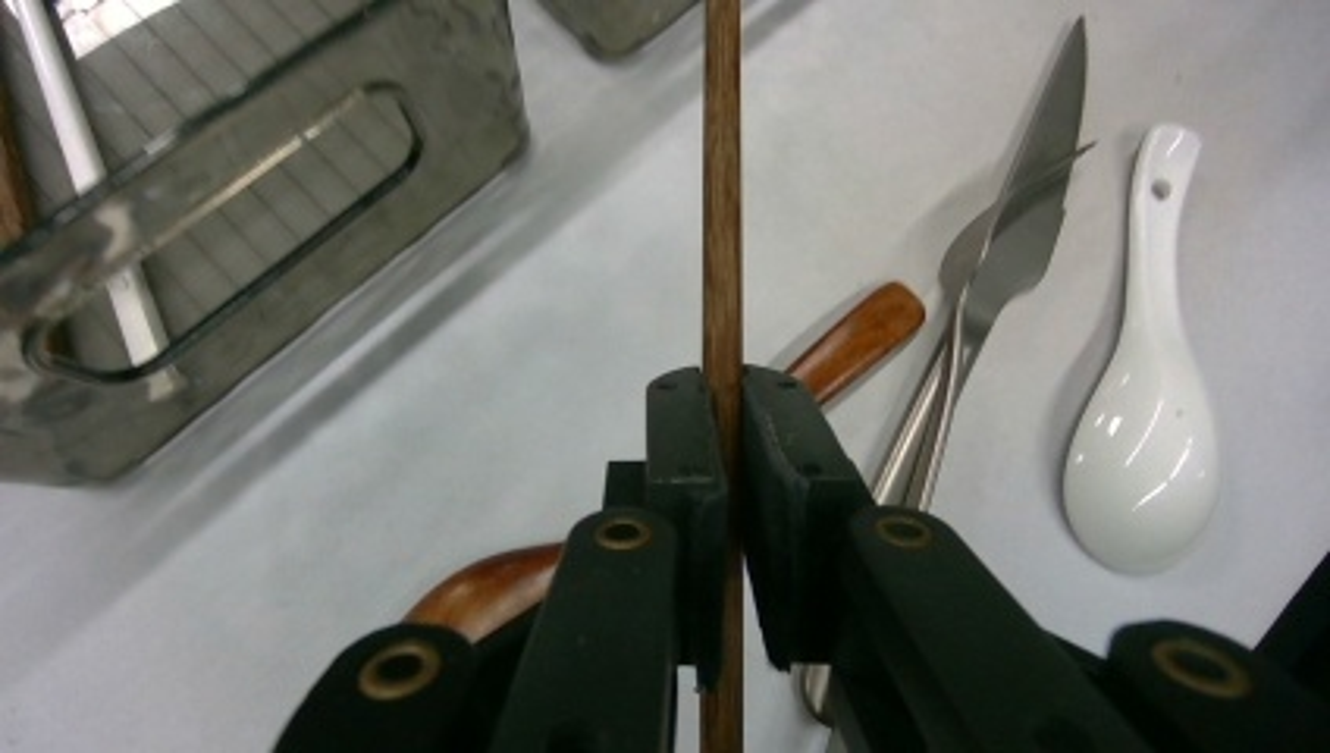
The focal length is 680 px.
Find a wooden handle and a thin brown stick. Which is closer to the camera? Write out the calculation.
Wooden handle: pixel (883, 321), depth ~ 18.8 cm
Thin brown stick: pixel (723, 177), depth ~ 9.0 cm
Depths: 9.0 < 18.8
Closer: thin brown stick
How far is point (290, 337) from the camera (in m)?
0.179
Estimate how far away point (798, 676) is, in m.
0.173
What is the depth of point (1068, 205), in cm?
21.1
